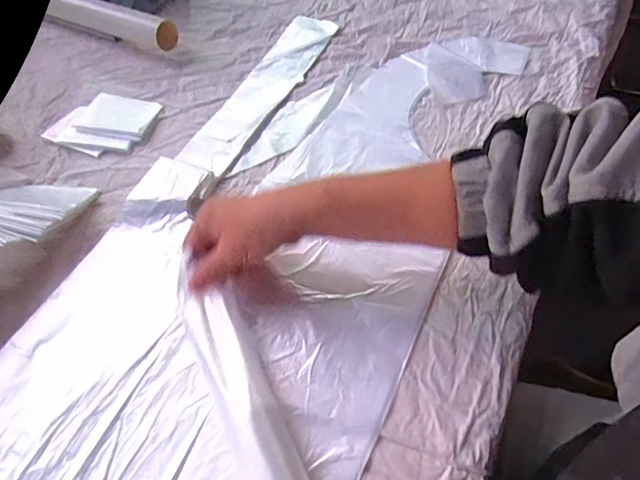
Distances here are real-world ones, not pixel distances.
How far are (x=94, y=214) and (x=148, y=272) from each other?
9.9 centimetres

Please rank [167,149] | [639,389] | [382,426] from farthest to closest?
[167,149], [382,426], [639,389]

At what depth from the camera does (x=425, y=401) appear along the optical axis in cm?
34.1

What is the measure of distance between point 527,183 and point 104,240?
375 mm

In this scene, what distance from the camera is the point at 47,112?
1.838ft

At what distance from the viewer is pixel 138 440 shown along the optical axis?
335 mm

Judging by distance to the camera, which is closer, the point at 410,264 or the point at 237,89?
the point at 410,264

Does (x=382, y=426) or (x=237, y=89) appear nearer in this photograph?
(x=382, y=426)

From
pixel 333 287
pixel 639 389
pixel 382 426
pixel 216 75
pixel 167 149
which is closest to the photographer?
pixel 639 389

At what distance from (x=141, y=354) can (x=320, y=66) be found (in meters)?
0.41

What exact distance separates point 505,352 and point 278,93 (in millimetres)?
386

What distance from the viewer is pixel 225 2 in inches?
26.56

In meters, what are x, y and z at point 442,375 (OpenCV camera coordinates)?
(0.096, 0.106, 0.353)

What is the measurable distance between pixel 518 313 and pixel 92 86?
0.57m

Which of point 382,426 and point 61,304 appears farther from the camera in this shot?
point 61,304

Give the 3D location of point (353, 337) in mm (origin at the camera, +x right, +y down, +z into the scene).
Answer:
(28, 81, 373)

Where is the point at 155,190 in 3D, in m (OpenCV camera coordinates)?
(-0.166, -0.050, 0.455)

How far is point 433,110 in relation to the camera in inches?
20.66

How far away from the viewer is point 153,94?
1.865 feet

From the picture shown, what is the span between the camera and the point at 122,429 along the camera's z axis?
340mm

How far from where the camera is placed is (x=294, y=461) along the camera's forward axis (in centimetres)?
30.3

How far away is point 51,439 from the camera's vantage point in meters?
0.34

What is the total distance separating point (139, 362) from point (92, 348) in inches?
1.82
